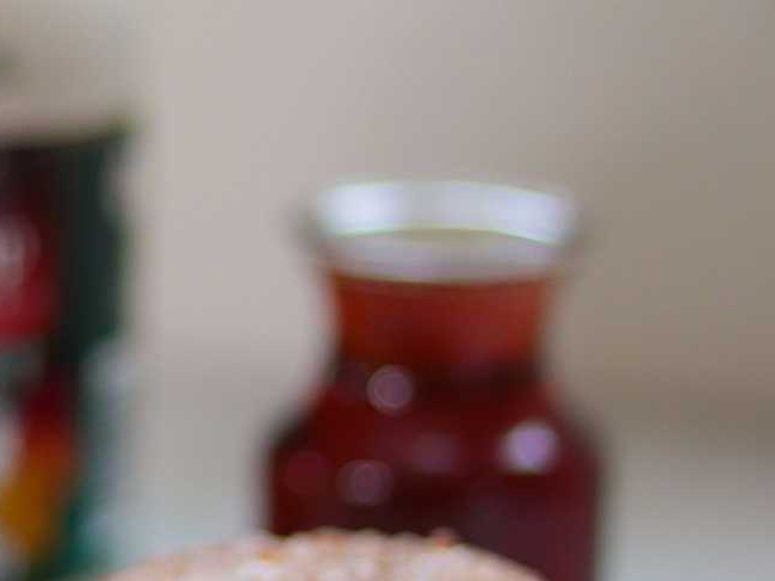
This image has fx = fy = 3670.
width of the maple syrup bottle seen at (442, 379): 2.5 in
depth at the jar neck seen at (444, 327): 24.8 in
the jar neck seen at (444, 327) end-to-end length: 1.4 in
